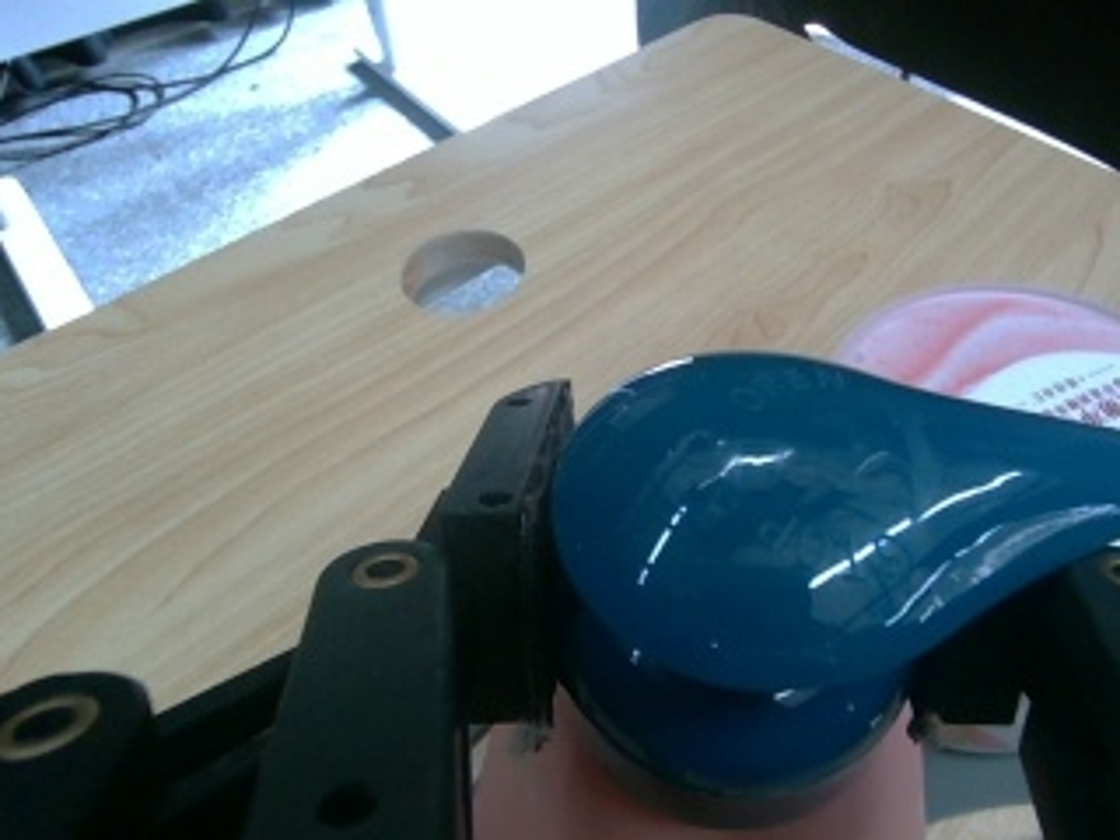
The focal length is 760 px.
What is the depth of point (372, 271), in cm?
30.9
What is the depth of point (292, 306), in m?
0.297
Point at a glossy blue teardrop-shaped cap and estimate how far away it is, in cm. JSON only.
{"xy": [806, 509], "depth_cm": 6.9}
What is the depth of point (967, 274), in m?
0.301
